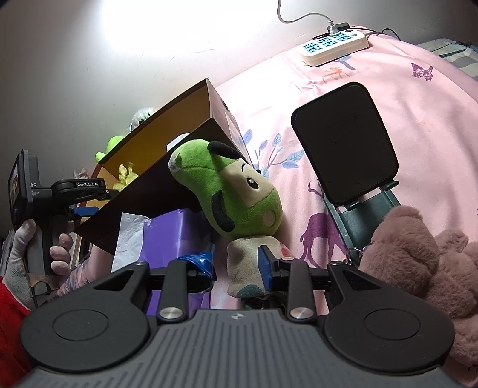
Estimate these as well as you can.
the brown box at x=200, y=112 to the green plush at x=239, y=202 straight line: 301 mm
the green plush at x=239, y=202 width (real): 67 mm
the green plush at x=239, y=202 longest dimension: 125 mm
the brown box/the green plush at x=239, y=202 farther from lens: the brown box
